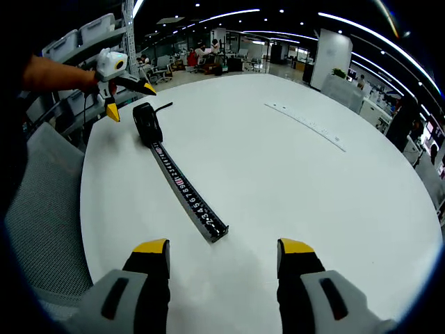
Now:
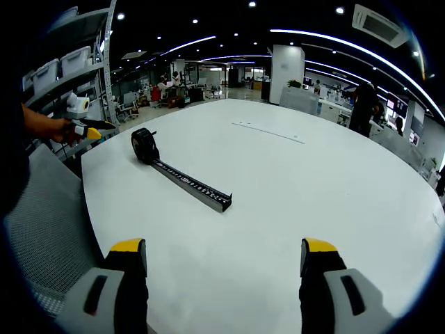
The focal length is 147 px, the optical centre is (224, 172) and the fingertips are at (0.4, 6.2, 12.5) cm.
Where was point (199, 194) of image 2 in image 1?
[186, 204]
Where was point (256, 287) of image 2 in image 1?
out of view
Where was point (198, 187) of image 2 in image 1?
[188, 194]
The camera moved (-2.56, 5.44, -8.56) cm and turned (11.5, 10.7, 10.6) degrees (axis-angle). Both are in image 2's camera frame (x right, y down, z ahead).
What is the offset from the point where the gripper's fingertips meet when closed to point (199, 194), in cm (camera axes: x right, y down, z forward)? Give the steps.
Same point in image 1: (186, 204)
Lens distortion: small
With the camera's turn undone = (186, 204) rotated by (-11.5, -10.7, -10.6) degrees = (161, 251)
Disparity in y = 251 - 194 = 57 px
Pixels from centre = 251 - 172 = 79 px
Depth = (focal length * move down - pixels from centre * move ahead) / disparity = (147 * 5.44 - 79 * (-8.56)) / 57 = (799.68 - (-676.24)) / 57 = 1475.92 / 57 = 25.9 cm
Right of the camera ~ -4.6 cm
Down from the camera ~ 4.0 cm
From the fingertips = (right, down, depth) - fingertips = (-4.6, 4.0, 25.9) - (0.4, 6.2, 12.5) = (-5.0, -2.2, 13.4) cm
Between the fingers? no
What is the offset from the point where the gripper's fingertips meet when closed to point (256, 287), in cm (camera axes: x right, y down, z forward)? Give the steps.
Same point in image 1: out of view, so can't triangulate
Estimated depth ~ 13.3 cm
Right of the camera ~ 3.9 cm
Down from the camera ~ 13.9 cm
From the fingertips = (right, down, depth) - fingertips = (3.9, 13.9, 13.3) - (0.4, 6.2, 12.5) = (3.5, 7.7, 0.8) cm
Between the fingers? no
